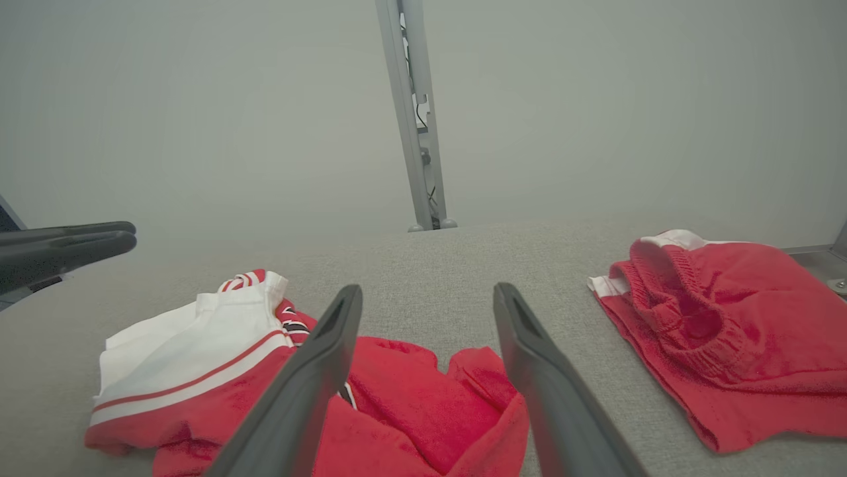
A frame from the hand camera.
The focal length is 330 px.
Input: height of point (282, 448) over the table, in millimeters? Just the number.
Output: 135
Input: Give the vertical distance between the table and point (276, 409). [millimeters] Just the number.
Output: 137
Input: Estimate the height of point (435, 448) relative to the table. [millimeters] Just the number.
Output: 34
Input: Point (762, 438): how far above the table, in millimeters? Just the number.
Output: 0
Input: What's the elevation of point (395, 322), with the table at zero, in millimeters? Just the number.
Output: 0
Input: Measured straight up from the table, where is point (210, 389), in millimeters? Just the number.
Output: 37
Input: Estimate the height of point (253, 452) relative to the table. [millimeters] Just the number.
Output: 137
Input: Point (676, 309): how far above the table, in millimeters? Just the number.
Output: 32
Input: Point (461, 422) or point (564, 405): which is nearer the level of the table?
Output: point (461, 422)
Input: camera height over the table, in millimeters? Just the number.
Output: 188
